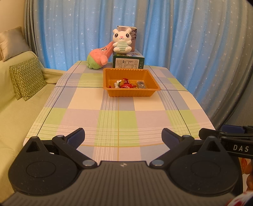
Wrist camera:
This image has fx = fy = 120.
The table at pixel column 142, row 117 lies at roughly 47.7cm from the camera.
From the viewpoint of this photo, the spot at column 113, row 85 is 64.9cm away.
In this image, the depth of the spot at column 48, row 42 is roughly 110.1cm.
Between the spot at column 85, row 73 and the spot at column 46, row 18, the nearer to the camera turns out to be the spot at column 85, row 73.
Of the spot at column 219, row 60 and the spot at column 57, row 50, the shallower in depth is the spot at column 219, row 60.
